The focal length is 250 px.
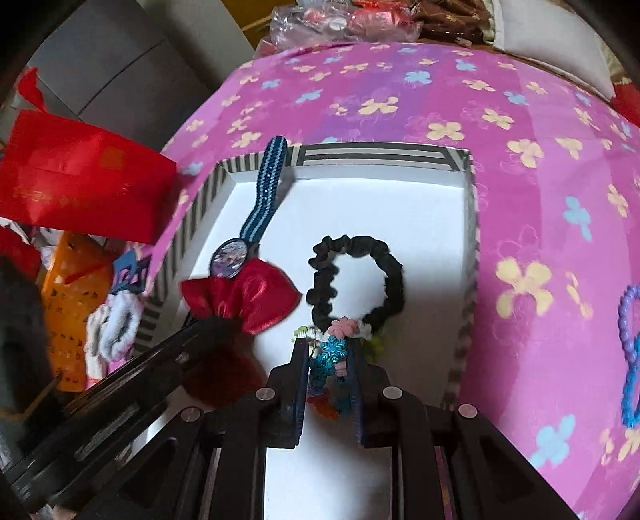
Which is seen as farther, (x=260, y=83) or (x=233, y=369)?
(x=260, y=83)

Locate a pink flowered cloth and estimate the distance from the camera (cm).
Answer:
[520, 179], 13.9 cm

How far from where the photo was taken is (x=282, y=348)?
6.14 inches

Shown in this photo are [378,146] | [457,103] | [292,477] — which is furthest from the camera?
[457,103]

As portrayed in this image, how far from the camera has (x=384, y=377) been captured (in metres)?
0.090

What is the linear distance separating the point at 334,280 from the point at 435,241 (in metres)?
0.071

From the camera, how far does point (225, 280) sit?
161 millimetres

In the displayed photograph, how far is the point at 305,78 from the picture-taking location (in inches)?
12.63

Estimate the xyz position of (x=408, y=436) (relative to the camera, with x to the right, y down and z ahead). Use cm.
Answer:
(2.4, 4.3, 5.6)

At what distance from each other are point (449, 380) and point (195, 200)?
246mm

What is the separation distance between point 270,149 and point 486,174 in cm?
17.8

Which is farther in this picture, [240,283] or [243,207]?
[243,207]

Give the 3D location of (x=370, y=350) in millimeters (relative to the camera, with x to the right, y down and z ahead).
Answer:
(27, 38, 133)

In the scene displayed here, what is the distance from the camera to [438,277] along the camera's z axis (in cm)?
13.7

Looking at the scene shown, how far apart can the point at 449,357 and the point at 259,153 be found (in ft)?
0.695

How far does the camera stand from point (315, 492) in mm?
113

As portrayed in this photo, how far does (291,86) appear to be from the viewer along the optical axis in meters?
0.319

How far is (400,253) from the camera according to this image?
151mm
